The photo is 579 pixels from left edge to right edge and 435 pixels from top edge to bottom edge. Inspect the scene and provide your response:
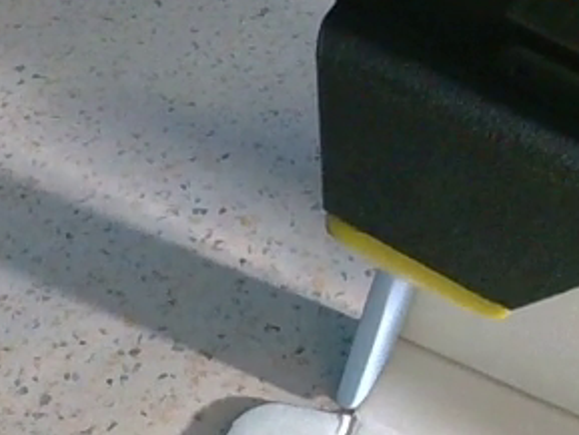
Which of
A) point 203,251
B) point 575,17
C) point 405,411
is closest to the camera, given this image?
point 575,17

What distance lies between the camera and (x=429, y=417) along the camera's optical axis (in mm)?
223

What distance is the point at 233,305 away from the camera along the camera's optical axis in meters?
0.241

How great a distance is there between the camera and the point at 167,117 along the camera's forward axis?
0.294m

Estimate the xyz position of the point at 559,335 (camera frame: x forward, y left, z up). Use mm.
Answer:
(211, -69, -31)

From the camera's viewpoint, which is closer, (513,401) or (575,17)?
(575,17)

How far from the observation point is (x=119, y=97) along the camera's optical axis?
0.300m

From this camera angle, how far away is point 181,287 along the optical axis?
0.797 feet

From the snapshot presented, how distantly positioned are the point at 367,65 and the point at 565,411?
0.507 feet

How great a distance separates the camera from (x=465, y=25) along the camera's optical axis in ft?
0.350

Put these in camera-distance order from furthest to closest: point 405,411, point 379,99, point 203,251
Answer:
point 203,251, point 405,411, point 379,99

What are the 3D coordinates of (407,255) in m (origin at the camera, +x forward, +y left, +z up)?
(0.134, -0.019, -0.006)

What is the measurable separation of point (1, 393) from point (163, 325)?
0.168ft

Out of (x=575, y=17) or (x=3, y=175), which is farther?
(x=3, y=175)

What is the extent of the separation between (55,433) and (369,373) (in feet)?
0.288

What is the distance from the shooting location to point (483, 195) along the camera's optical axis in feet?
0.386

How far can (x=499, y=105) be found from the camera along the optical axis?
109 millimetres

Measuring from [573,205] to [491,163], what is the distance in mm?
12

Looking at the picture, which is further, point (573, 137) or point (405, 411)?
point (405, 411)

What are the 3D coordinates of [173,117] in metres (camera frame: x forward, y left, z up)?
(0.295, 0.045, 0.038)

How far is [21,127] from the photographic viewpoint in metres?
0.283

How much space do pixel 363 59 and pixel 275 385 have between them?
0.133 meters

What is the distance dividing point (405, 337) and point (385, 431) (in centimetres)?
3.1
